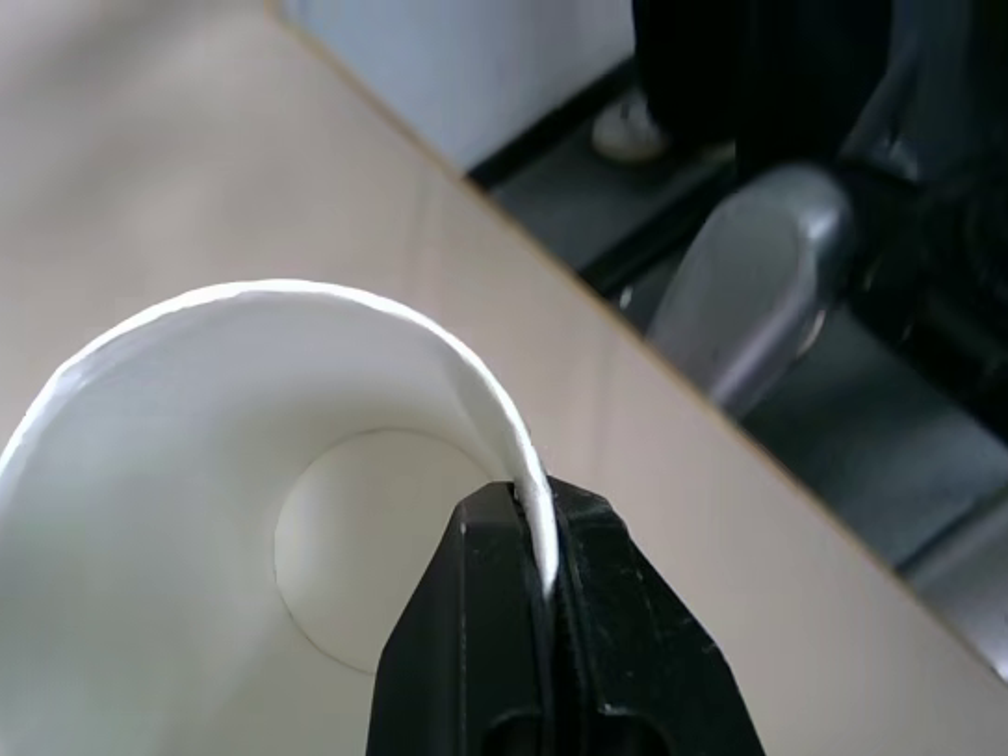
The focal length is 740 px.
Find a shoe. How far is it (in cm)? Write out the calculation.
Position in the image: (624, 134)
Edge pixels: (610, 107), (642, 161)
Size in pixels = √((642 - 610)² + (161 - 107)²) = 63 px
Physical size ≈ 8.7 cm
Depth = focal length · physical size / size in pixels = 740 · 8.7 / 63 = 102.2 cm
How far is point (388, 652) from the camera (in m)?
0.065
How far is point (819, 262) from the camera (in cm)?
37.4
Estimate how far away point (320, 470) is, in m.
0.148
